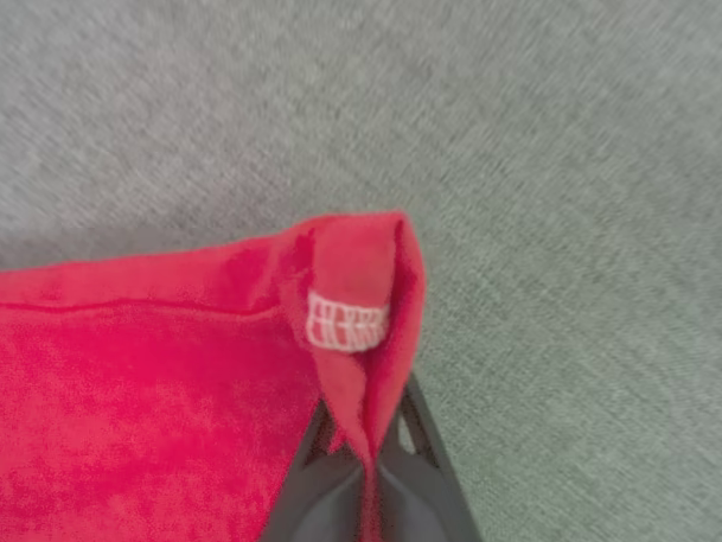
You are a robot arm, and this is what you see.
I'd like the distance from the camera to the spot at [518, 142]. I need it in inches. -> about 4.9in
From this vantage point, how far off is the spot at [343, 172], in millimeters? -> about 122mm
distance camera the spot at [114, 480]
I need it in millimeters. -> about 120mm
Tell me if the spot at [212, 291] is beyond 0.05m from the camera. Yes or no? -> yes
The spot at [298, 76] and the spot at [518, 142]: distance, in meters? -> about 0.048m
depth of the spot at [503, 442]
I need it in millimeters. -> about 129mm
